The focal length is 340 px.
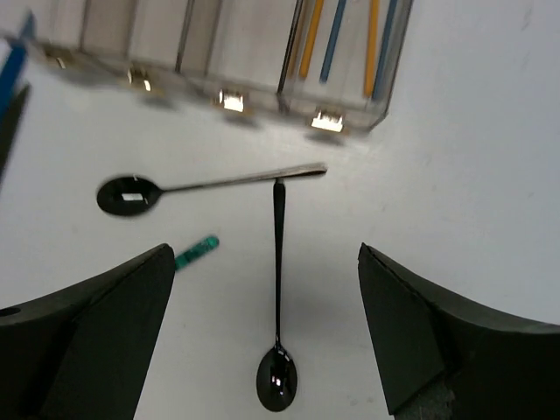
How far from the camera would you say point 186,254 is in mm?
319

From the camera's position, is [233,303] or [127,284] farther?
[233,303]

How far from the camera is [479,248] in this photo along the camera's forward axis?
1.000 ft

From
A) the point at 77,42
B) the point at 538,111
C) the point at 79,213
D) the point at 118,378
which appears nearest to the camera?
the point at 118,378

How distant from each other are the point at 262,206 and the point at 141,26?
17.1 cm

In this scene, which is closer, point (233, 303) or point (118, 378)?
point (118, 378)

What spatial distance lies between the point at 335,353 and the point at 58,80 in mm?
372

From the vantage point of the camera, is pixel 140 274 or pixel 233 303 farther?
pixel 233 303

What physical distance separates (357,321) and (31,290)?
32.7 centimetres

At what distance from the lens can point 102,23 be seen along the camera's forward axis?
0.258 meters

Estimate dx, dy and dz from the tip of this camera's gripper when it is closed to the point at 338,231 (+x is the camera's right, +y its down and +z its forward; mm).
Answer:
(59, -2, 165)

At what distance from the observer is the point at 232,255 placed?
325 millimetres

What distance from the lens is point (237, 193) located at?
320mm

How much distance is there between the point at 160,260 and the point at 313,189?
7.90 inches

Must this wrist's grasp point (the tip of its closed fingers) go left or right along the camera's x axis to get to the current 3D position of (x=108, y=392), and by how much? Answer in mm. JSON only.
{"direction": "left", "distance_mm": 41}

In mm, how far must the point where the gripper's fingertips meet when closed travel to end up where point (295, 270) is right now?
176

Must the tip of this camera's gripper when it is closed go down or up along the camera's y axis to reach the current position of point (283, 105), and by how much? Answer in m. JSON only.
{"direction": "up", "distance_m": 0.107}

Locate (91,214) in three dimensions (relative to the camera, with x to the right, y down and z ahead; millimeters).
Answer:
(-185, 0, 334)

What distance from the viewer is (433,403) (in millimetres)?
79

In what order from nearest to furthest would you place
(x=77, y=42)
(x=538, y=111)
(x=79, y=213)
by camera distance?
(x=77, y=42)
(x=538, y=111)
(x=79, y=213)

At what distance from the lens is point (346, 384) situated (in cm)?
32.5

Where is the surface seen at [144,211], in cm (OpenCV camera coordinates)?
(-12.8, -0.4, 32.4)

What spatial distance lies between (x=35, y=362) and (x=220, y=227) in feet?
0.847

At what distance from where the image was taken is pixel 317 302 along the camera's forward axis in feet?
1.054

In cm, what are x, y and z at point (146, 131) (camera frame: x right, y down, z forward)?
(-12.6, -7.9, 32.3)

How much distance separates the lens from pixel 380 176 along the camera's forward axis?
0.308 meters

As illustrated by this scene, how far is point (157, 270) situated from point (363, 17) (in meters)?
0.282
